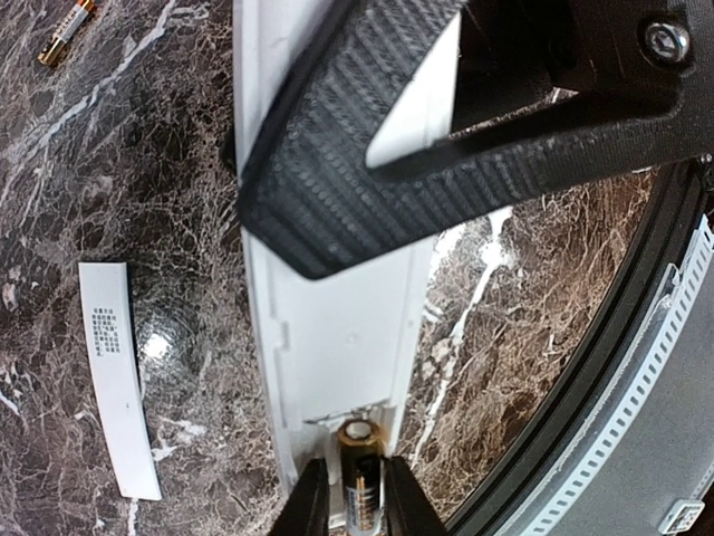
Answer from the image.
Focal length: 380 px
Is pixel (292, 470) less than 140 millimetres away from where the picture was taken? Yes.
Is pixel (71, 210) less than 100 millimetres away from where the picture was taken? No.
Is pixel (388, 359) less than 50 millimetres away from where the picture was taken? No.
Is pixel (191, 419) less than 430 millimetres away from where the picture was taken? Yes.
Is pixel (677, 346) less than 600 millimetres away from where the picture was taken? Yes.
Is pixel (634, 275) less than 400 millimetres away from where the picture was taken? Yes.
